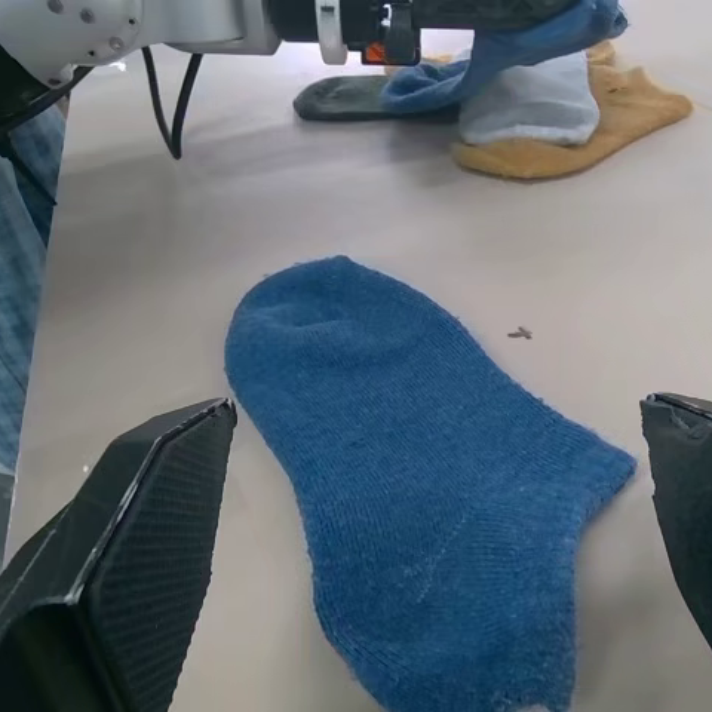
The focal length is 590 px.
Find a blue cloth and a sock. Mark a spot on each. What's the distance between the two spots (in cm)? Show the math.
Blue cloth: at (447, 490), depth ≈ 15.6 cm
Sock: at (543, 103), depth ≈ 31.3 cm
Gap across the image ≈ 18.7 cm
Depth gap = 31.3 - 15.6 = 15.7 cm
Distance = √(gap across the image² + depth gap²) = √(18.7² + 15.7²) = 24.4 cm
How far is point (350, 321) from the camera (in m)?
0.212
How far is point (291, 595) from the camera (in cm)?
14.4
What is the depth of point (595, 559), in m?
0.142
